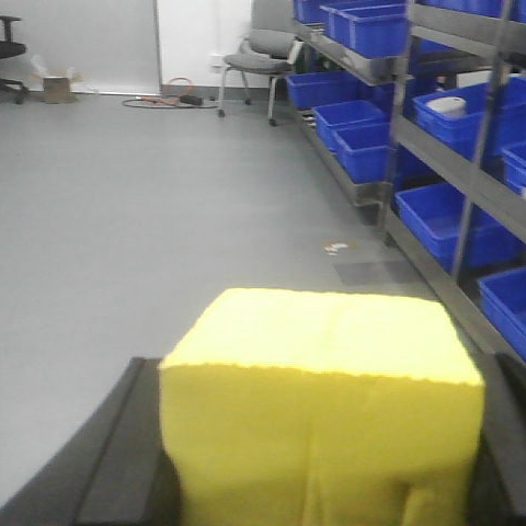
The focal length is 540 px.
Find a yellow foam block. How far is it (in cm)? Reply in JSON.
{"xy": [318, 408], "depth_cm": 7.7}
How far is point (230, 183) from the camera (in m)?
2.94
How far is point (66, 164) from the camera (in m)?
3.05
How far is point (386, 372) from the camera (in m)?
0.08
